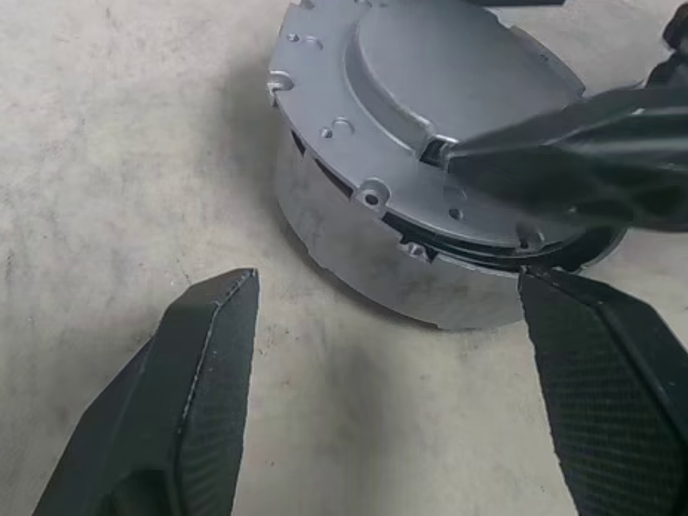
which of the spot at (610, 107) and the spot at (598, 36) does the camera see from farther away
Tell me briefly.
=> Looks like the spot at (598, 36).
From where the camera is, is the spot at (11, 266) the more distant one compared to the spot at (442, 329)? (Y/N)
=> N.
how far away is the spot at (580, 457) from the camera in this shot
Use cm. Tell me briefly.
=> It's 8.2 cm away.
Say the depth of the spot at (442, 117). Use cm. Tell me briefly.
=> I'd estimate 12.6 cm.
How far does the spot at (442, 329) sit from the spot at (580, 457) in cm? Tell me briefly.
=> Just about 6.7 cm.
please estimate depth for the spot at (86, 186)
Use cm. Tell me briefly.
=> 14.1 cm.
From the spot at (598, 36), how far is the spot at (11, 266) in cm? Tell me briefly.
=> roughly 23.9 cm
